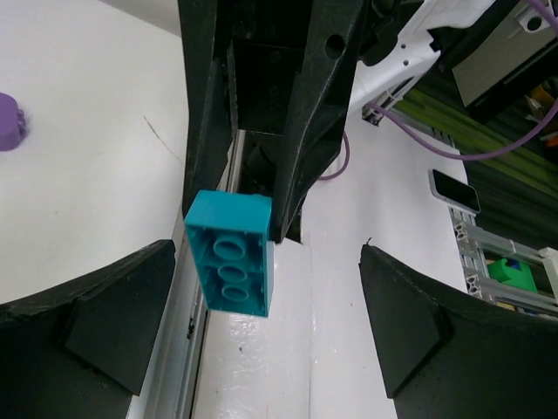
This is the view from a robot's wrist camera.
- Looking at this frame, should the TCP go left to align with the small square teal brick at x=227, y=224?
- Yes.
